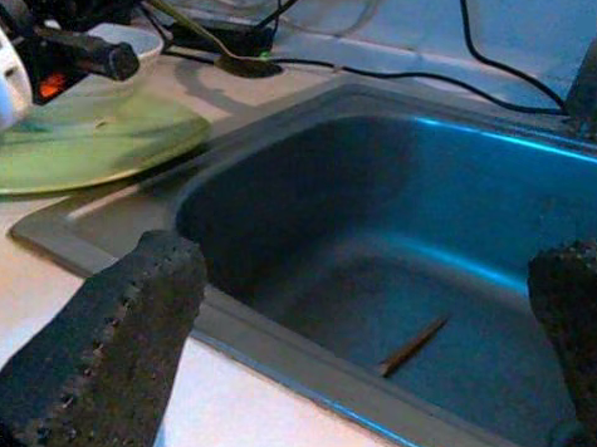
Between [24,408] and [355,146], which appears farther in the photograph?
[355,146]

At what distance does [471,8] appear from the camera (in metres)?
0.54

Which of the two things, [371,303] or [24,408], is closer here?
[24,408]

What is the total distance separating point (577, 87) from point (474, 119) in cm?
10.2

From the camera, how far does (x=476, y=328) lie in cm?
49.6

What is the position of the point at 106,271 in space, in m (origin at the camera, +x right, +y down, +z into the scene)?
(-0.030, 0.007, 0.081)

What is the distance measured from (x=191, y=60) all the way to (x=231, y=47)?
59 millimetres

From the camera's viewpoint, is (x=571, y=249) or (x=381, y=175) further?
(x=381, y=175)

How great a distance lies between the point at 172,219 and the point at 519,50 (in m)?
0.42

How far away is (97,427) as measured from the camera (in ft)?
0.21

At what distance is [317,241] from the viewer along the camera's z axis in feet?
1.78

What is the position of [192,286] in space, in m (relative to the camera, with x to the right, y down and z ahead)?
(-0.019, 0.012, 0.096)

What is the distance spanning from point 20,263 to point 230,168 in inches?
6.64

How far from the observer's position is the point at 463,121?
1.672 feet

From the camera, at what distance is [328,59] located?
25.68 inches

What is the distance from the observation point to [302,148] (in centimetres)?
48.2

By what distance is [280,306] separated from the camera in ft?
1.63
